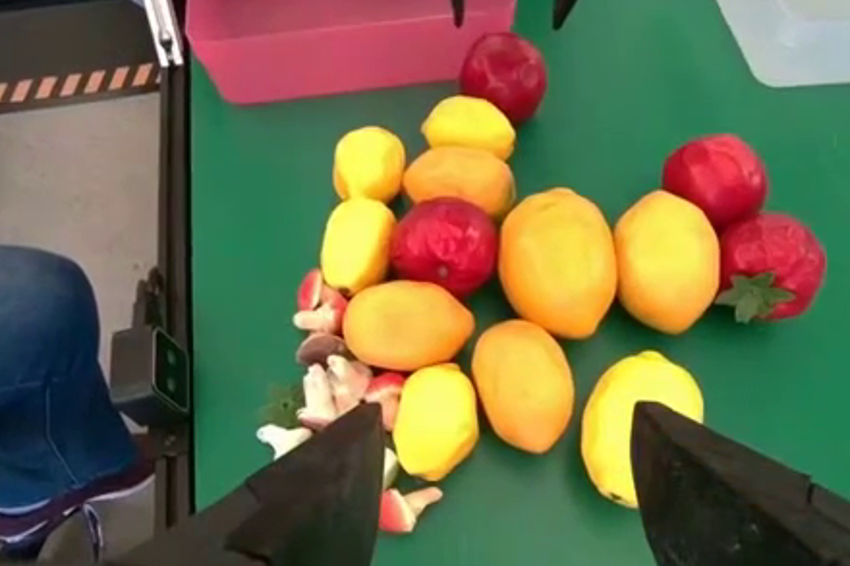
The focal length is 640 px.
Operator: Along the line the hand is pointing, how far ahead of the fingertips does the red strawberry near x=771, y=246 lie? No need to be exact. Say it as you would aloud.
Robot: two hundred ninety-eight millimetres
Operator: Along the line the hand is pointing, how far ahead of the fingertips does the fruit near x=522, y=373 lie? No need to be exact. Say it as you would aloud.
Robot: two hundred thirty-four millimetres
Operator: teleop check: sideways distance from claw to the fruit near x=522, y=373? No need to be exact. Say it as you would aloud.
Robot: right twenty-nine millimetres
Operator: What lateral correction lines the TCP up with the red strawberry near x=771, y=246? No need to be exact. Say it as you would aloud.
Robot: right one hundred ninety-two millimetres
